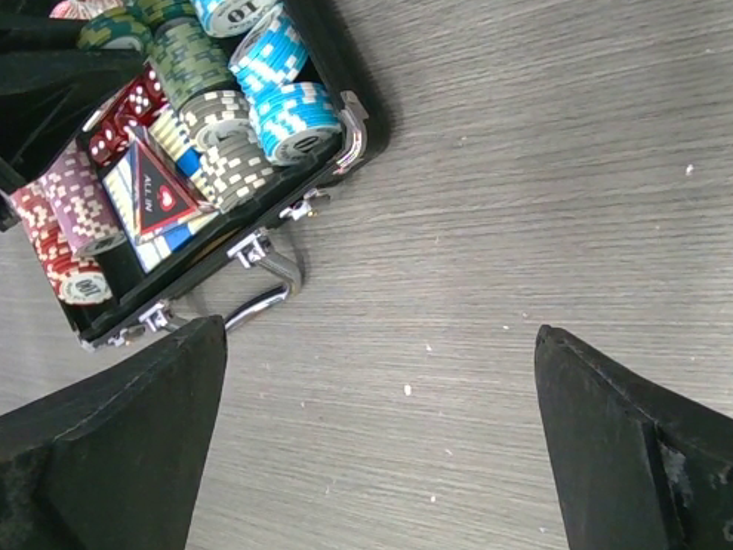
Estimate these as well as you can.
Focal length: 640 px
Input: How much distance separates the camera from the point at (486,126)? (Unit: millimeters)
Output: Relative to the camera, the point at (486,126) sits at a depth of 272 mm.
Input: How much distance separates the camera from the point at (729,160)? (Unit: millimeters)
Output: Relative to the camera, the point at (729,160) sits at a depth of 221 mm.
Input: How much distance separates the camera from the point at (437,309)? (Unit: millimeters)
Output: Relative to the camera, the point at (437,309) sits at a depth of 311 mm.
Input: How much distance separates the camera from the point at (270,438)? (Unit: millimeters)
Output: Relative to the camera, the point at (270,438) sits at a depth of 414 mm.
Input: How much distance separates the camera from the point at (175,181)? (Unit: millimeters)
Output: Relative to the camera, the point at (175,181) sits at a depth of 348 mm.
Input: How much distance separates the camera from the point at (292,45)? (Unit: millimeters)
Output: Relative to the camera, the point at (292,45) sits at a depth of 286 mm.
